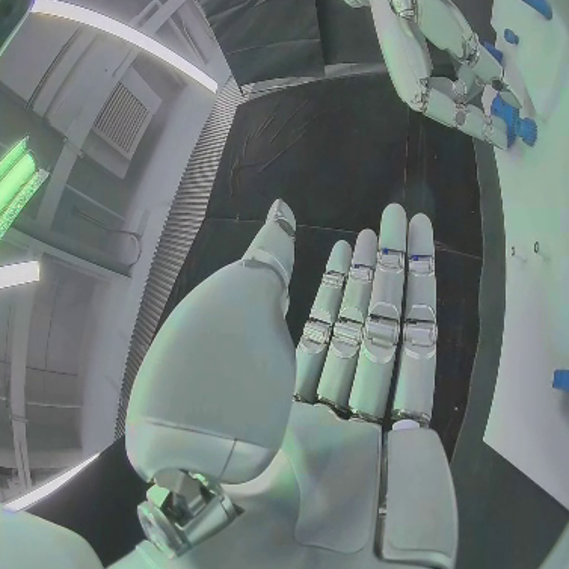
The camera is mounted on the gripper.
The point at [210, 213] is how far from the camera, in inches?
Approximately 43.0 inches
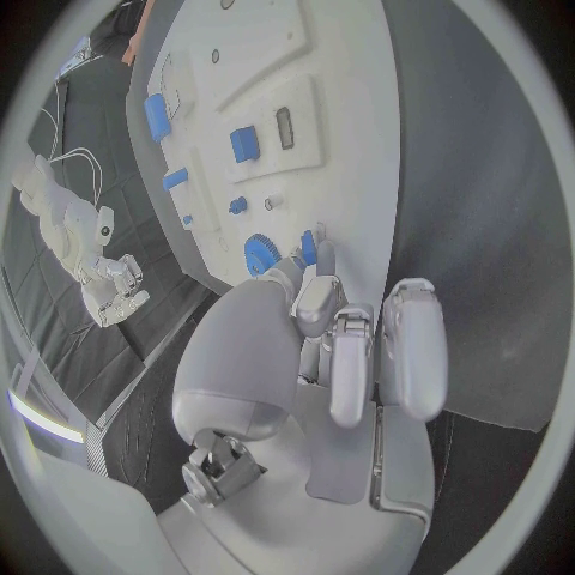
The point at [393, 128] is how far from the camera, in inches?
Approximately 2.6 inches
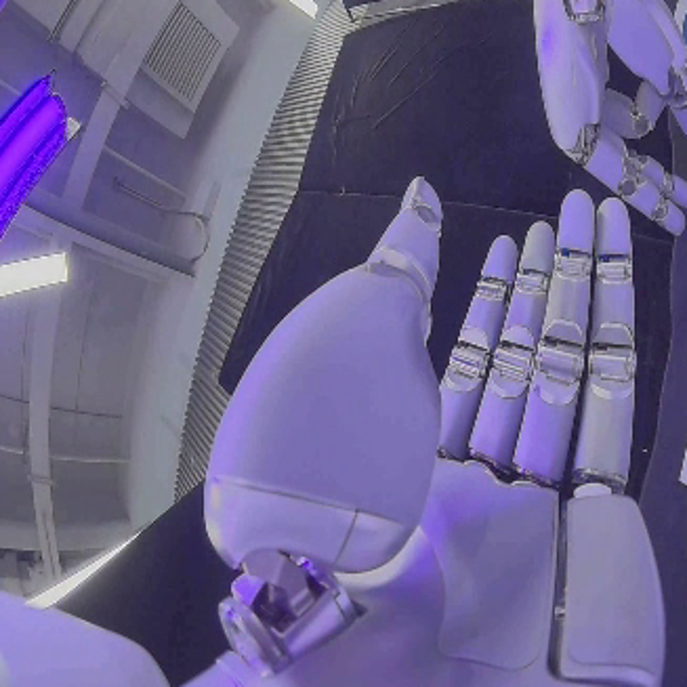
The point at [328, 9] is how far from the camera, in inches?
Approximately 53.0 inches
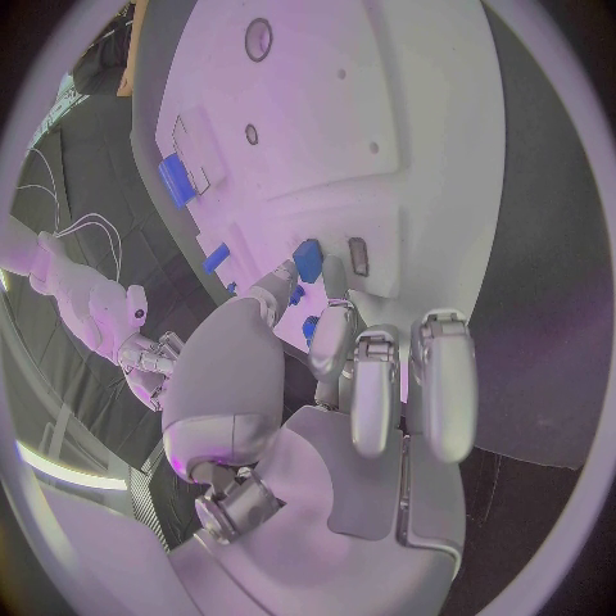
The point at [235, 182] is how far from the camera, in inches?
Approximately 5.5 inches
